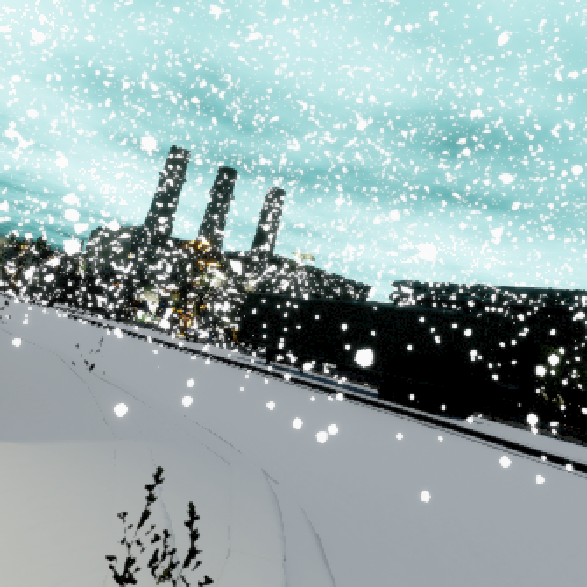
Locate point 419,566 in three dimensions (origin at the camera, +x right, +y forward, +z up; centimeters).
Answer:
(106, 500, -216)

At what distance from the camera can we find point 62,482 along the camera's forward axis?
4.29m

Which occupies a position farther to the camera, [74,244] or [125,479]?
[74,244]

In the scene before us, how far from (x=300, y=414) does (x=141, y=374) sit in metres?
4.50

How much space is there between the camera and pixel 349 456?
31.8 ft

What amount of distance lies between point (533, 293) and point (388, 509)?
1883 inches

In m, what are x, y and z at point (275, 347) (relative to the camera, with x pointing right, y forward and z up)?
(-0.77, 29.20, -2.42)

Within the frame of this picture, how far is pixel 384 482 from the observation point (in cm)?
816

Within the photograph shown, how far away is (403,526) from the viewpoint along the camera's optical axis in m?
6.13

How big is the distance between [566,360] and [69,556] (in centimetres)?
4128

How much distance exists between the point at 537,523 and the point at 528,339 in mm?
36909

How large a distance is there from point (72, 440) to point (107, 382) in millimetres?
4818

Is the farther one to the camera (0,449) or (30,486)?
(0,449)

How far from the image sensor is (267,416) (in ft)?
41.4

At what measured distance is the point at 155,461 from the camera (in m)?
5.41

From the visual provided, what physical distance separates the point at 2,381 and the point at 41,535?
17.6 feet

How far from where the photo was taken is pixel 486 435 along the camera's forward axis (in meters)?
17.0

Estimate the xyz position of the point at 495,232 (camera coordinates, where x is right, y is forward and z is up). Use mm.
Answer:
(3133, 8450, 995)

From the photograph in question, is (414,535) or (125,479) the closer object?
(125,479)

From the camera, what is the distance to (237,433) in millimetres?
9599

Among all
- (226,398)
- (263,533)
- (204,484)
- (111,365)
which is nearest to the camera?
(263,533)

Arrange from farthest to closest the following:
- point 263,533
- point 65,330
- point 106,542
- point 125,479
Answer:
point 65,330 > point 125,479 > point 263,533 > point 106,542

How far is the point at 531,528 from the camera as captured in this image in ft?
23.9
